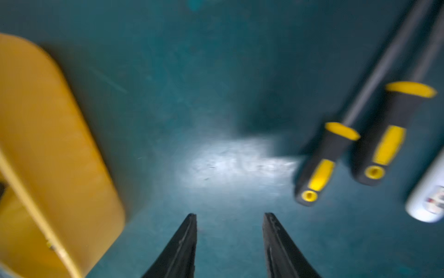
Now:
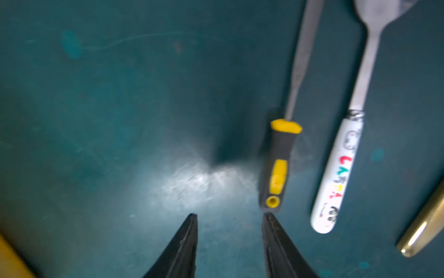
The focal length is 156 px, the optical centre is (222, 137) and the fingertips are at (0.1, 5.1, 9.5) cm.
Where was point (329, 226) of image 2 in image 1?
[436, 214]
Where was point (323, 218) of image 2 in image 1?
[431, 203]
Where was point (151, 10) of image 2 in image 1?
out of view
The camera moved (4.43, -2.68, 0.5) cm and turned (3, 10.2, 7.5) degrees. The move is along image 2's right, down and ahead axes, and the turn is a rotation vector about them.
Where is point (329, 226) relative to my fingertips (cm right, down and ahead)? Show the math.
Match in image 1: (436, 214)
Lens distortion: small
Without the rotation = (436, 214) rotated by (-3, -10.2, -7.5) degrees = (381, 186)
Parallax in x = 381 − 329 = 52 px
Pixels from centre = 381 − 222 = 159 px
Depth = (focal length × move right − pixels from centre × move ahead) ÷ parallax = (156 × 4.43 − 159 × 0.5) ÷ 52 = (691.08 − 79.5) ÷ 52 = 611.58 ÷ 52 = 11.8 cm
Right of the camera ≈ 8.1 cm
Down from the camera ≈ 6.3 cm
Offset = (right, down, depth) − fingertips = (8.1, 6.3, 11.8) − (0.1, 5.1, 9.5) = (8.0, 1.2, 2.3) cm
If I closed now, would that point be between the fingertips? no
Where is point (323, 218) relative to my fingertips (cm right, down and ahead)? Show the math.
Match in image 1: (431, 203)
Lens distortion: small
Without the rotation = (431, 203) rotated by (-3, -10.2, -7.5) degrees = (376, 178)
Parallax in x = 376 − 323 = 53 px
Pixels from centre = 376 − 222 = 154 px
Depth = (focal length × move right − pixels from centre × move ahead) ÷ parallax = (156 × 4.43 − 154 × 0.5) ÷ 53 = (691.08 − 77) ÷ 53 = 614.08 ÷ 53 = 11.6 cm
Right of the camera ≈ 7.6 cm
Down from the camera ≈ 5.6 cm
Offset = (right, down, depth) − fingertips = (7.6, 5.6, 11.6) − (0.1, 5.1, 9.5) = (7.5, 0.5, 2.1) cm
If I closed now, would that point be between the fingertips? no
